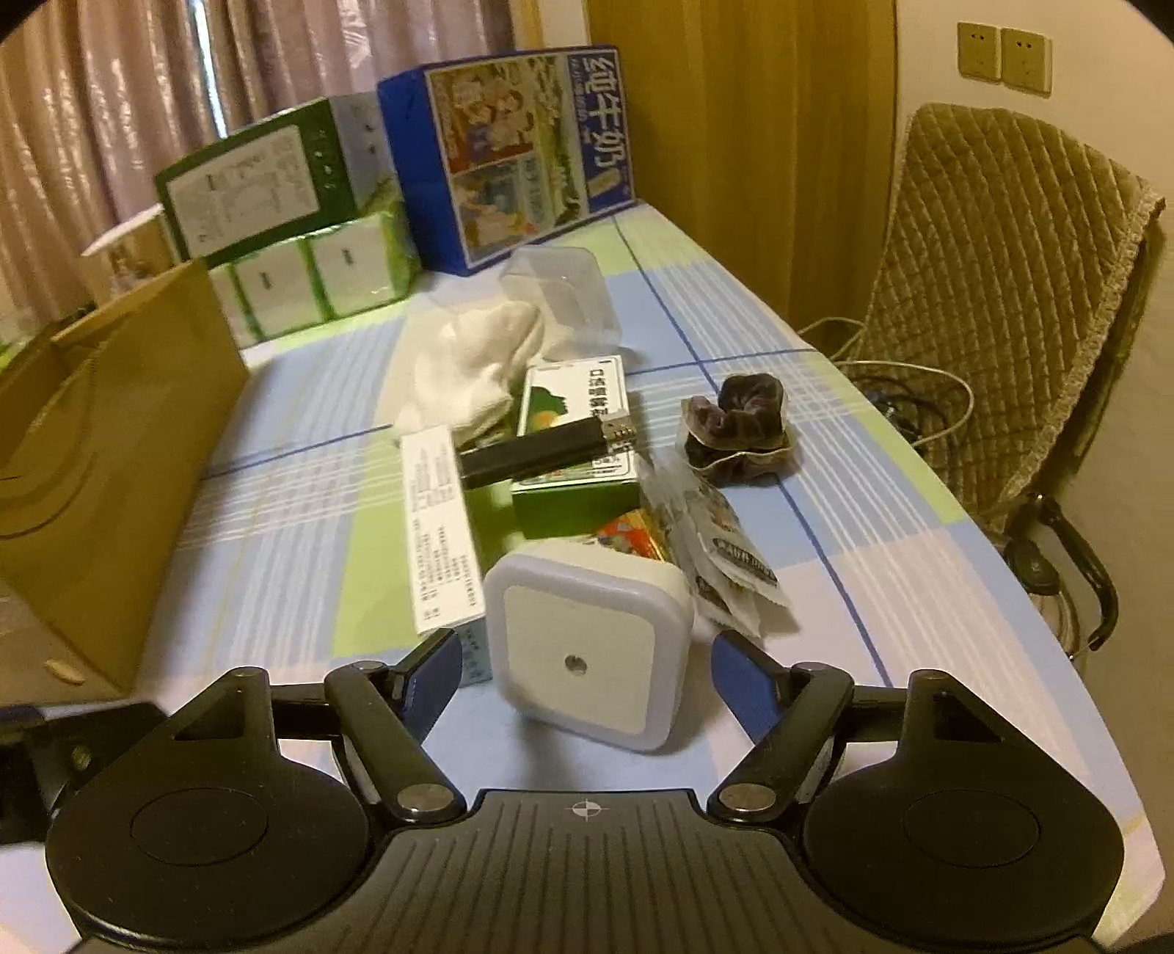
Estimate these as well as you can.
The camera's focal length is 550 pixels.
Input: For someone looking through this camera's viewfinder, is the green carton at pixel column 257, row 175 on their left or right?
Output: Left.
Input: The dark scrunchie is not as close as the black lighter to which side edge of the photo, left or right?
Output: Left.
